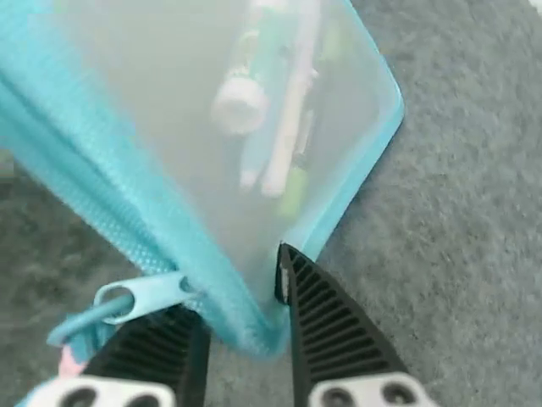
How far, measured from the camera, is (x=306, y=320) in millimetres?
98

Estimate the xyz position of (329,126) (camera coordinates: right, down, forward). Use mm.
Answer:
(24, -36, 178)

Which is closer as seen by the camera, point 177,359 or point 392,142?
point 177,359

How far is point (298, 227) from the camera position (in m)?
0.161

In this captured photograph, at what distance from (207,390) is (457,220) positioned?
172mm

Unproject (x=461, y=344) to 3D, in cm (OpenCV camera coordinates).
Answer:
(10.5, 8.0, 21.9)

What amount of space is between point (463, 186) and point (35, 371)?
0.248 m

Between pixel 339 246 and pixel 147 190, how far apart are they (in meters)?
0.140

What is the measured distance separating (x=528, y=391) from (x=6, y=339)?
277 mm

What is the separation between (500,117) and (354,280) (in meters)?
0.158

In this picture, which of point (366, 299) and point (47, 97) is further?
point (366, 299)

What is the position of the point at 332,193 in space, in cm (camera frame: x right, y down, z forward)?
(2.5, -0.5, 18.1)

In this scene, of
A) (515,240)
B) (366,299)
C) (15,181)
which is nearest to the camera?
(15,181)

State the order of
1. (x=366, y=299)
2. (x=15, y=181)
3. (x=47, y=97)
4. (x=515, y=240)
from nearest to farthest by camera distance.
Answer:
(x=47, y=97), (x=15, y=181), (x=366, y=299), (x=515, y=240)

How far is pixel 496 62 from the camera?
27.2cm

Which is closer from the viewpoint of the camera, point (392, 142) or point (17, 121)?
point (17, 121)

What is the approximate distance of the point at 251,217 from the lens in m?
0.138

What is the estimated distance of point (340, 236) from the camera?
0.697ft

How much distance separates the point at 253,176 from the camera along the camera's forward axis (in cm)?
14.3

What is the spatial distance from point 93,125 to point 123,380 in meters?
0.053

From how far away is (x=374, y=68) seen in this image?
204 mm

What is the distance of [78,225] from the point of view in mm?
177

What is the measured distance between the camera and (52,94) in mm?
77
